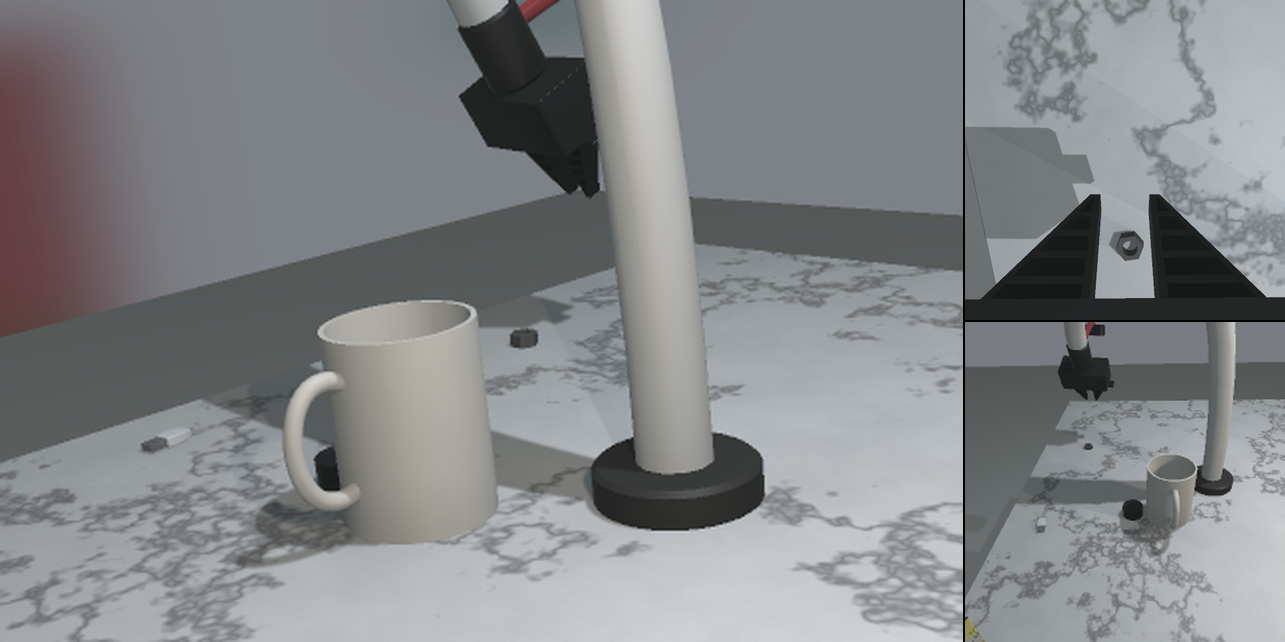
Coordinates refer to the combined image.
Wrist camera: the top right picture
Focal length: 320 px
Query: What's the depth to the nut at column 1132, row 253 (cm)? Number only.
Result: 25.6
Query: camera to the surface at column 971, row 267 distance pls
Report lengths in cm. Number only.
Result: 122.9
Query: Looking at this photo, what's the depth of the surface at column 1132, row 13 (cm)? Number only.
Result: 23.0
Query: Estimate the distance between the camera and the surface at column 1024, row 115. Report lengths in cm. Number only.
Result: 24.6
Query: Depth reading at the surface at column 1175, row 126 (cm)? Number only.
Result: 24.3
